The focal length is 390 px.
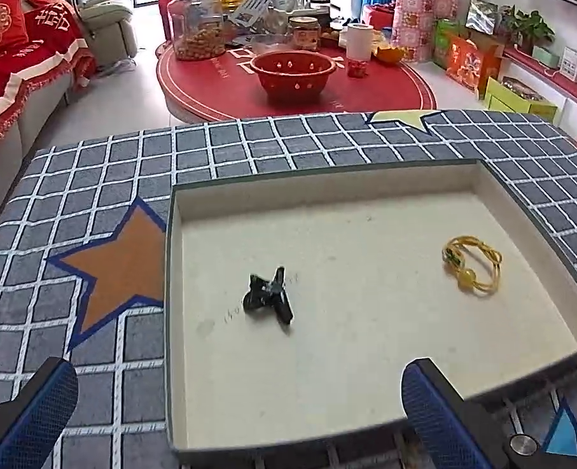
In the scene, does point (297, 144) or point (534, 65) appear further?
point (534, 65)

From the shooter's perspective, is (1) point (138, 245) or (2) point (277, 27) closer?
(1) point (138, 245)

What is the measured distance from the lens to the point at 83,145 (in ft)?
1.392

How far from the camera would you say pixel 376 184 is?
339 millimetres

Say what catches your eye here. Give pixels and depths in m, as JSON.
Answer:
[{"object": "shallow cream tray", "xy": [362, 322], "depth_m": 0.247}, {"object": "black hair clip", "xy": [268, 295], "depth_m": 0.244}]

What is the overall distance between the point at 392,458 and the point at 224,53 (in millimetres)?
1139

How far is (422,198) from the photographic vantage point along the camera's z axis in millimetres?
349

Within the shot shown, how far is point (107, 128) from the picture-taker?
163.9 cm

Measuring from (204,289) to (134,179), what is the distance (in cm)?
17.1

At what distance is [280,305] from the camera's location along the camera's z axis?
242 millimetres

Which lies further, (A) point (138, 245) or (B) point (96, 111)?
(B) point (96, 111)

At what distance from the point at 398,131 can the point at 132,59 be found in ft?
8.405

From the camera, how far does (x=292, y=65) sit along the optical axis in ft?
2.781

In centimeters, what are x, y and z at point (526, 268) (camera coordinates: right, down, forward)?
(20.3, 2.6, 28.9)

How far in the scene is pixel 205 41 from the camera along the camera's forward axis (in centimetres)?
101.3

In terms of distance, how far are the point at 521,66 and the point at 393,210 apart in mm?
2119

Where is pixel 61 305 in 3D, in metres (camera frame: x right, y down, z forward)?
(-0.167, 0.053, 0.252)

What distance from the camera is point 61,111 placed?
1822 millimetres
